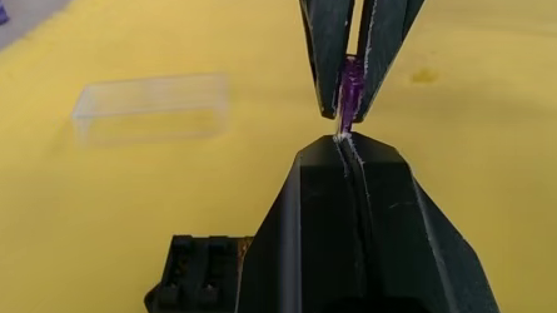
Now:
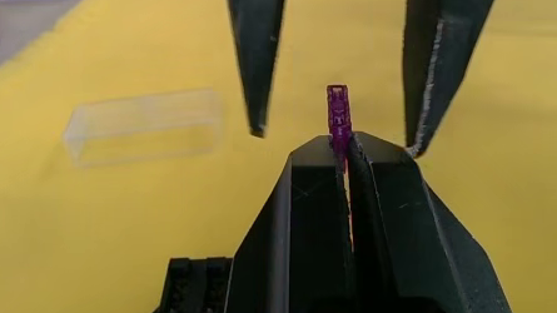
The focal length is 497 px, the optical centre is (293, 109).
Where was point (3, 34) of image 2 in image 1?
[15, 13]
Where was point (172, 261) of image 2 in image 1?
[174, 238]
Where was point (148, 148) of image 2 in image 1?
[155, 129]
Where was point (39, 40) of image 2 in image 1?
[50, 20]
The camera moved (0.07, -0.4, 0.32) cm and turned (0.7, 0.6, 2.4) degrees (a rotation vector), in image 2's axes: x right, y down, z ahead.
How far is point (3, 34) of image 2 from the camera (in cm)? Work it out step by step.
In image 1: (15, 13)
Lens distortion: small
Corrected for the turn = (15, 13) rotated by (-0.7, -0.6, -2.4) degrees = (5, 31)
Disparity in y = 31 - 34 = -3 px, too small to triangulate
Estimated depth ~ 49.3 cm
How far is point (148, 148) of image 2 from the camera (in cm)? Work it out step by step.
In image 1: (155, 129)
Lens distortion: small
Corrected for the turn = (155, 129) rotated by (-0.7, -0.6, -2.4) degrees = (150, 141)
Disparity in y = 141 - 148 = -7 px, too small to triangulate
Estimated depth ~ 30.5 cm
